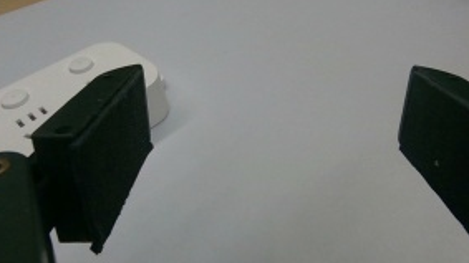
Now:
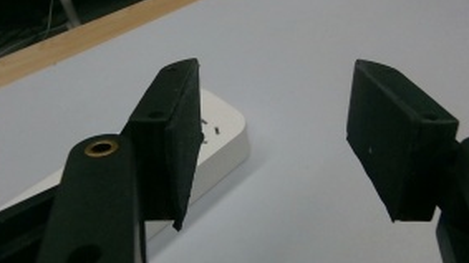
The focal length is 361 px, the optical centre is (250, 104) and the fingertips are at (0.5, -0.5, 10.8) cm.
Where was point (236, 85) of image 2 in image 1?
[162, 46]
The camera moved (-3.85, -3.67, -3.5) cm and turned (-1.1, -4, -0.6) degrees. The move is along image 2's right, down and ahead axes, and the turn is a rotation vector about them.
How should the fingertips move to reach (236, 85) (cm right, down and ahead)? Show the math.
Same point in image 1: (162, 46)
Lens distortion: small
With the camera's turn undone = (162, 46) rotated by (1.1, 4, 0.6) degrees = (189, 39)
Disparity in x = 189 - 236 = -47 px
Pixels from centre = 189 - 250 = -61 px
Depth = (focal length * move right - pixels from centre * move ahead) / disparity = (361 * (-3.85) - (-61) * (-3.5)) / (-47) = (-1389.85 - 213.5) / (-47) = -1603.35 / (-47) = 34.1 cm
Right of the camera = (x - centre x) * depth / focal length = (236 - 250) * 34.1 / 361 = -1.3 cm
Down from the camera = (y - centre y) * depth / focal length = (85 - 104) * 34.1 / 361 = -1.8 cm
Offset = (right, down, depth) - fingertips = (-1.3, -1.8, 34.1) - (0.5, -0.5, 10.8) = (-1.8, -1.3, 23.3) cm
Is that point where the fingertips would close? no
